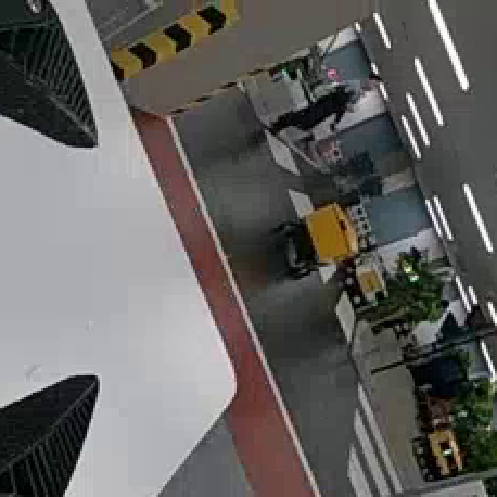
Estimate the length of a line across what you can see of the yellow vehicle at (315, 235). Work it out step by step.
Actual span ≈ 54.5 cm
Endpoints: (307, 215), (327, 263)
Span in pixels = √((327 − 307)² + (263 − 215)²) = 52 px
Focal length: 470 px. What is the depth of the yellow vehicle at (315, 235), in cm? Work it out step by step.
Depth = focal length × actual span / span in pixels = 470 × 54.5 / 52 = 492.6 cm
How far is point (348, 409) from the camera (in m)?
5.311
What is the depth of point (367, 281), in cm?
909.3
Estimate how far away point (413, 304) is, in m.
8.931
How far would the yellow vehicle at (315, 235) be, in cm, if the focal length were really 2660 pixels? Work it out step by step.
Depth = focal length × actual span / span in pixels = 2660 × 54.5 / 52 = 2787.9 cm
